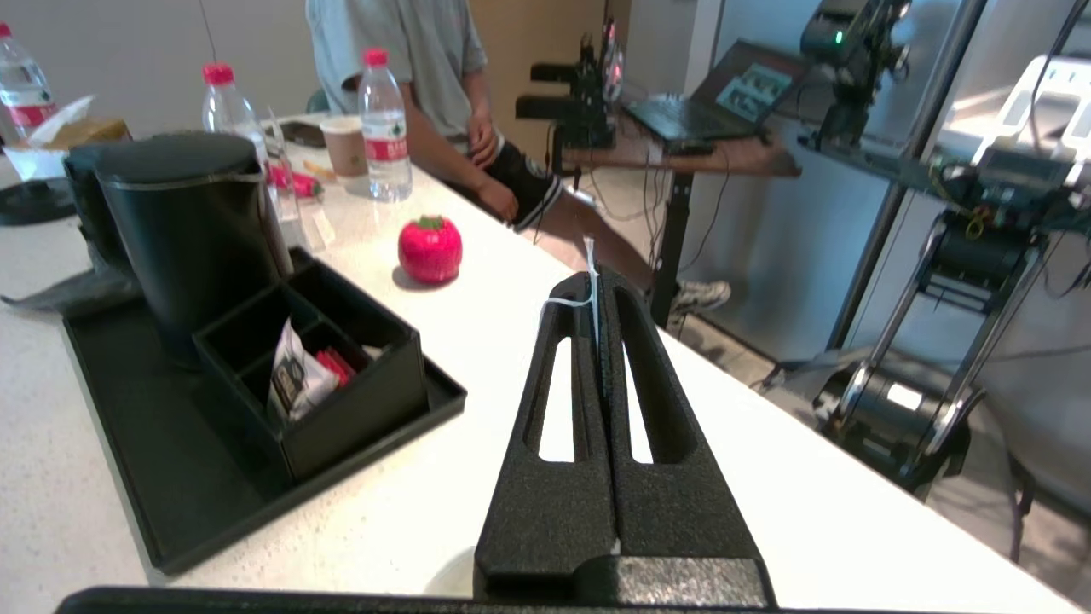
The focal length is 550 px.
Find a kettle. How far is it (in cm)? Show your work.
Pixel: (182, 230)
Edges: (165, 134), (235, 307)
Size in pixels = √((235 − 165)² + (307 − 134)²) = 187 px
Actual size ≈ 16.0 cm
Depth = focal length × actual size ÷ size in pixels = 550 × 16.0 ÷ 187 = 47.1 cm
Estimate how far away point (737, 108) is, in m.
1.320
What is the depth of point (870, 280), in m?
1.239
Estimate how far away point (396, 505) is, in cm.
40.2
